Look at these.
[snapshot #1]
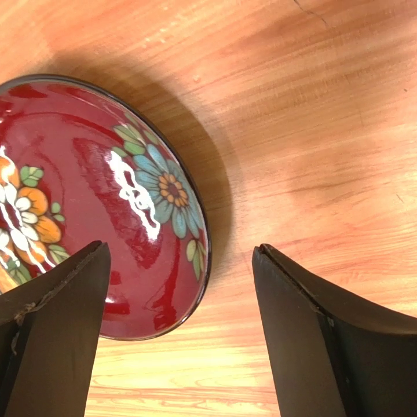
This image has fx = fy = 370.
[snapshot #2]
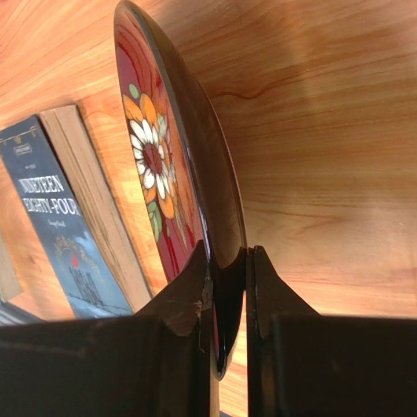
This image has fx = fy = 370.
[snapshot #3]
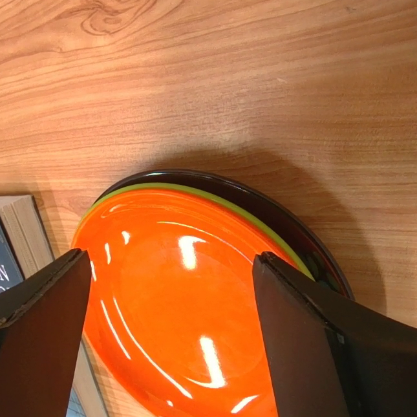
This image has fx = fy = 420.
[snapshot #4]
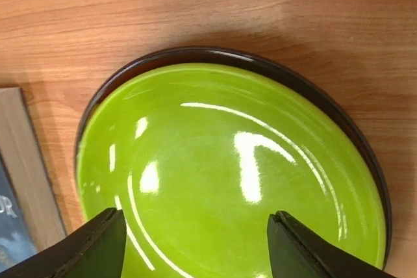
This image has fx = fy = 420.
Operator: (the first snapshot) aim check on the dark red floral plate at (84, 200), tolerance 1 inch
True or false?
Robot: false
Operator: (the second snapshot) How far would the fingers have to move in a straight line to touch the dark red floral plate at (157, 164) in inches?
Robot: ~2.7 inches
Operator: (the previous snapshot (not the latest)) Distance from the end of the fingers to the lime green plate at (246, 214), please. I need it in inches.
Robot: ~1.6 inches
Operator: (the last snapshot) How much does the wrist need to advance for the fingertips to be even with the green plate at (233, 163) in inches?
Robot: ~1.6 inches
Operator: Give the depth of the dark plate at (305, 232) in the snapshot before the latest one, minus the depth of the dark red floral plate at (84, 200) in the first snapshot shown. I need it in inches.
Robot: -1.5 inches
